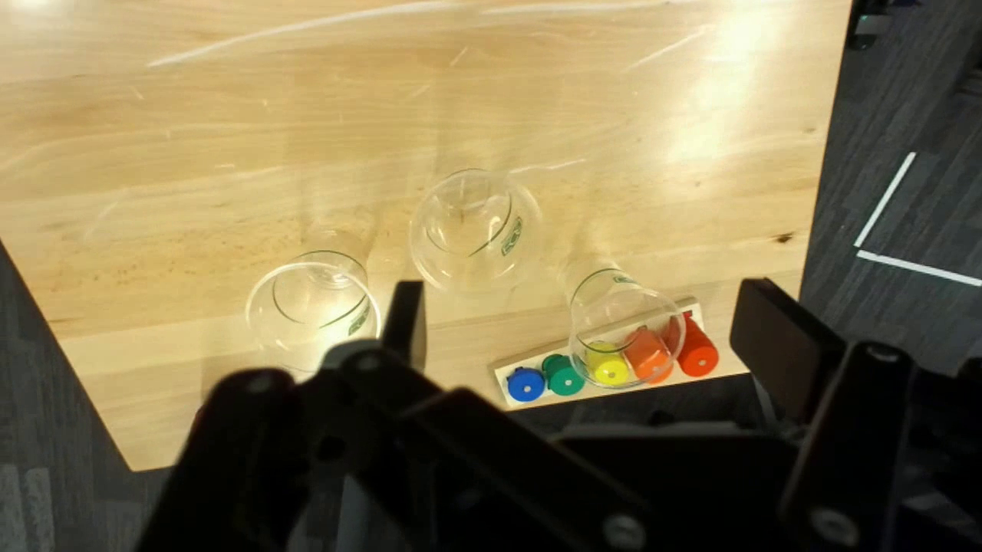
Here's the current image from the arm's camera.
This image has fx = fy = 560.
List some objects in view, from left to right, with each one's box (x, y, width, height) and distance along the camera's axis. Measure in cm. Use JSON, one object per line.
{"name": "clear plastic cup", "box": [246, 250, 134, 123], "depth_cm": 51.7}
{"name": "clear plastic cup", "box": [410, 169, 132, 123], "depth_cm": 50.5}
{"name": "clear plastic cup", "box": [567, 266, 118, 122], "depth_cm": 56.5}

